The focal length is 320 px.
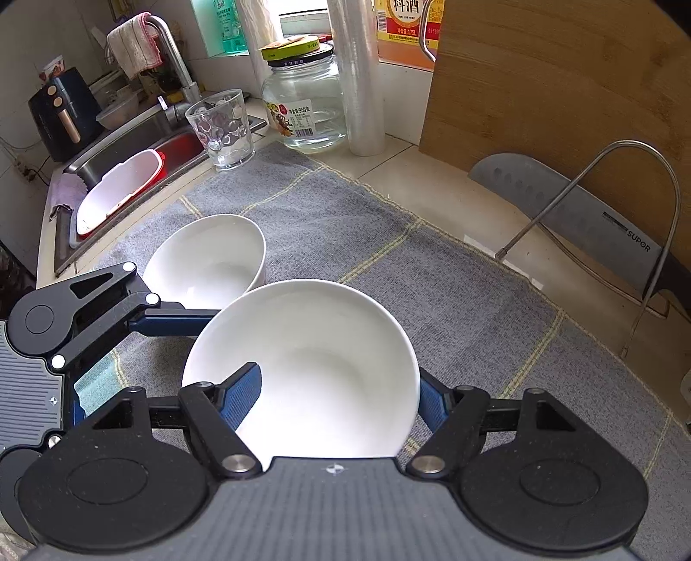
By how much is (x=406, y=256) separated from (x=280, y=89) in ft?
0.834

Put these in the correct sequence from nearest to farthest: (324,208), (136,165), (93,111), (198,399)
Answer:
(198,399) → (324,208) → (136,165) → (93,111)

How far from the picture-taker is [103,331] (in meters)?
0.124

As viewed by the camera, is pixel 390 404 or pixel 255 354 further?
pixel 255 354

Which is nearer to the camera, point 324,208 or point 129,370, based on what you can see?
point 129,370

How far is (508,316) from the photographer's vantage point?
8.58 inches

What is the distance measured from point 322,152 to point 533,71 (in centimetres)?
28.0

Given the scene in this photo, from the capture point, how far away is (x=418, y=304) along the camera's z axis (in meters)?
0.238

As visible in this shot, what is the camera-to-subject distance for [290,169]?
357mm

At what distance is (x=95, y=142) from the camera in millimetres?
716

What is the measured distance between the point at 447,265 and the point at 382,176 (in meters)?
0.143

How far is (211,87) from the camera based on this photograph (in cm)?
68.5

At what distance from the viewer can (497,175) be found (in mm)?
219

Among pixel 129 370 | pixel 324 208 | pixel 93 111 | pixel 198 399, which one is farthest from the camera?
pixel 93 111

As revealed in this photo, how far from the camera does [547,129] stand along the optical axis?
0.172m

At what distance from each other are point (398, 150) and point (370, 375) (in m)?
0.319

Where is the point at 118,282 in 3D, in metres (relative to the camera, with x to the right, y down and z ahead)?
(-0.116, -0.007, 0.146)

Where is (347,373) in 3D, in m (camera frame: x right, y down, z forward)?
(0.006, 0.036, 0.148)

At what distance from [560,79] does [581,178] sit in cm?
7.4

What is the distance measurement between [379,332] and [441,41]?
0.242 meters

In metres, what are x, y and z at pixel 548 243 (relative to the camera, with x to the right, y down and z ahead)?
(0.202, -0.049, 0.251)

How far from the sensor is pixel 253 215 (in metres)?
0.327

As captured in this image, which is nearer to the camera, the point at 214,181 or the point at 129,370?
the point at 129,370
